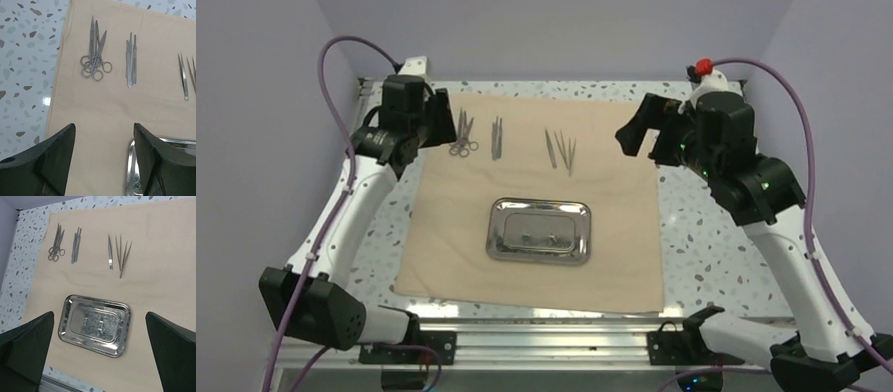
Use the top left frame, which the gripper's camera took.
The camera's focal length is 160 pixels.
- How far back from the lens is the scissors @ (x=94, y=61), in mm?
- The camera is 404 mm from the scissors @ (x=94, y=61).
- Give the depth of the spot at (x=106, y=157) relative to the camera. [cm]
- About 37.8 cm.
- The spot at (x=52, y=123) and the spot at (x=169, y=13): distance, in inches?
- Around 17.1 in, point to point.
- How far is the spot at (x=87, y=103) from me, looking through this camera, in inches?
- It's about 15.4 in away.
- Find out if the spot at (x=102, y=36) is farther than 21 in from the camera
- No
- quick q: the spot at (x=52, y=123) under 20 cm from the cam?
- No
